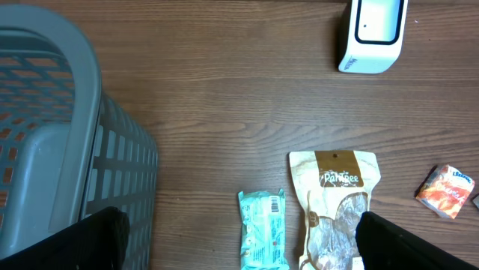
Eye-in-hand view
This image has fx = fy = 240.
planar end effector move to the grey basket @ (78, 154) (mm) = left 87 / up 6
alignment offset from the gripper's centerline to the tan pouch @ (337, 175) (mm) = right 155 / down 157
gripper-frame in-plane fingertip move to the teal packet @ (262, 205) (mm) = right 35 / down 202
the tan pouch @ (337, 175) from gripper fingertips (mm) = 335
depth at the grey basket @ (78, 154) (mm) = 131
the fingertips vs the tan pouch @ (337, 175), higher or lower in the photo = lower
